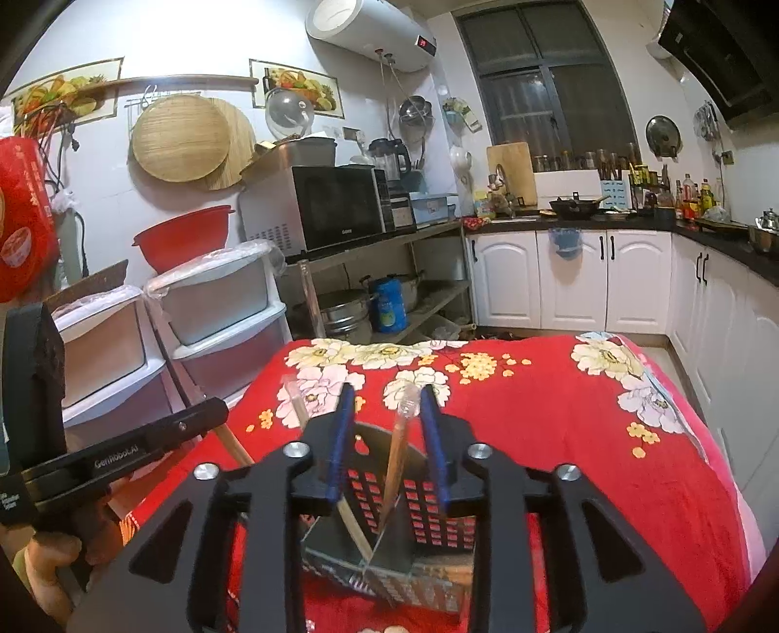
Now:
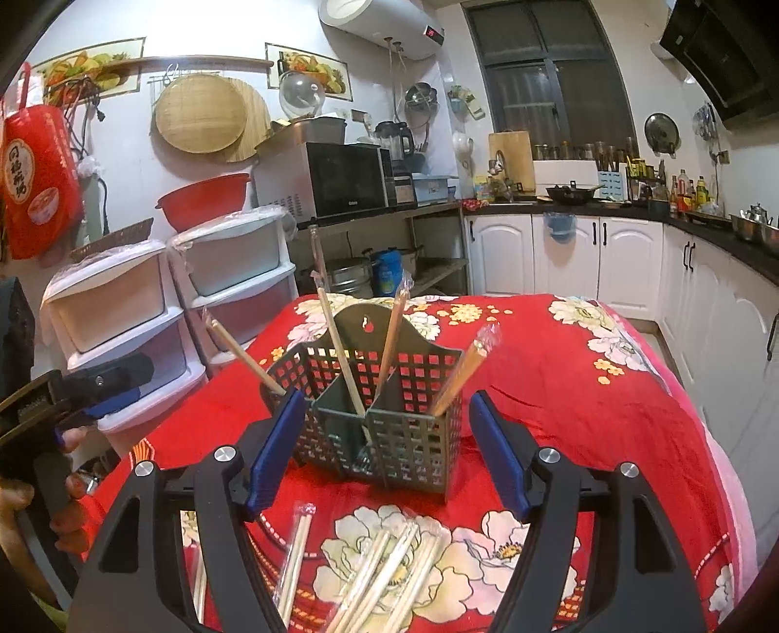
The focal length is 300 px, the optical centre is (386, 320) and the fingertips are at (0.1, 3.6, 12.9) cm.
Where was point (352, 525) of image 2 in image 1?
out of view
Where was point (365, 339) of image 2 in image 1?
[361, 461]
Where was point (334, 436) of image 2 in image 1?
[330, 568]
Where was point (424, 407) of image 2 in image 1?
[437, 537]
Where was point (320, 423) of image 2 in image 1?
[312, 564]
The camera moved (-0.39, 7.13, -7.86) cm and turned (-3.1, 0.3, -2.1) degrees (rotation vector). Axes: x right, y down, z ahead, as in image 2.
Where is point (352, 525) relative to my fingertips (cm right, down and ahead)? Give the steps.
Match in image 1: out of view, so can't triangulate
Depth by eye ~ 21.8 cm
Right of the camera ~ -3.1 cm
Down from the camera ~ 18.1 cm
From the fingertips = (right, down, depth) - fingertips = (-3.1, 18.1, 21.8) - (0.1, 3.6, 12.9) = (-3.2, 14.5, 8.9) cm
Between the fingers? no
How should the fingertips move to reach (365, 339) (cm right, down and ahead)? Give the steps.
Match in image 1: (361, 461)
Lens distortion: too large to triangulate
Depth by eye ~ 28.1 cm
Right of the camera = (x - centre x) * depth / focal length = (365 - 386) * 28.1 / 300 = -2.0 cm
Down from the camera = (y - centre y) * depth / focal length = (339 - 320) * 28.1 / 300 = 1.8 cm
From the fingertips = (right, down, depth) - fingertips = (-2.0, 1.8, 28.1) - (0.1, 3.6, 12.9) = (-2.1, -1.8, 15.2) cm
Between the fingers? no
